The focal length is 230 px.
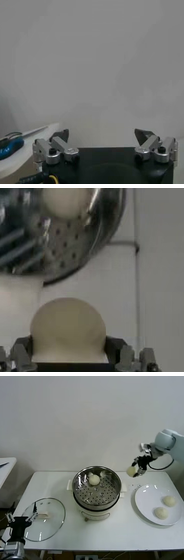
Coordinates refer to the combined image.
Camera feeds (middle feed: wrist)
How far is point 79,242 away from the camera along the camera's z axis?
374 mm

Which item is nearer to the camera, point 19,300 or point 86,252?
point 19,300

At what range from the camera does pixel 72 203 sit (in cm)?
34.7

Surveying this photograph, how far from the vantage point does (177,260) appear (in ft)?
2.122

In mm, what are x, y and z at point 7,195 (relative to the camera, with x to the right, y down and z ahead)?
(-135, -134, 350)

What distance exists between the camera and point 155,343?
1.847ft

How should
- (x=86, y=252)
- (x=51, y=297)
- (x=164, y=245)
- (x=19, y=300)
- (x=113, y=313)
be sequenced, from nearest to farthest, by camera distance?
(x=19, y=300), (x=86, y=252), (x=51, y=297), (x=113, y=313), (x=164, y=245)

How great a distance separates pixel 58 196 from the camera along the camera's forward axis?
1.122 ft

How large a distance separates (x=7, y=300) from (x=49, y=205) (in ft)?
0.545

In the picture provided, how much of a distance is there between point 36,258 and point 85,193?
12.7 centimetres

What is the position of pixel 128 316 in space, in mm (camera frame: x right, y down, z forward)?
(83, 86, 552)

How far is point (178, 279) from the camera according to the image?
0.633 m

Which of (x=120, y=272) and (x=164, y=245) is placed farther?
(x=164, y=245)

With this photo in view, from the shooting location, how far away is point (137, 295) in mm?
574

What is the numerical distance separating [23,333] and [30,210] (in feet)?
0.800

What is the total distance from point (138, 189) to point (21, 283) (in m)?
0.502

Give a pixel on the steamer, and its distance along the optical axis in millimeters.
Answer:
(10, 214), 346 millimeters

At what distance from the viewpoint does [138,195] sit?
64.8cm
